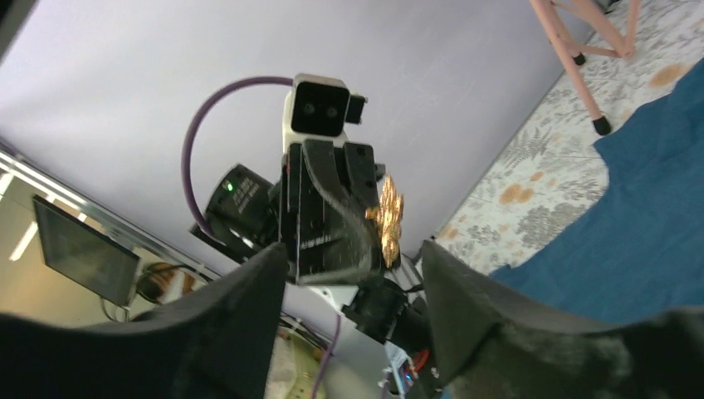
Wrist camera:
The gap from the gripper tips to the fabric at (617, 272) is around 36.4cm.
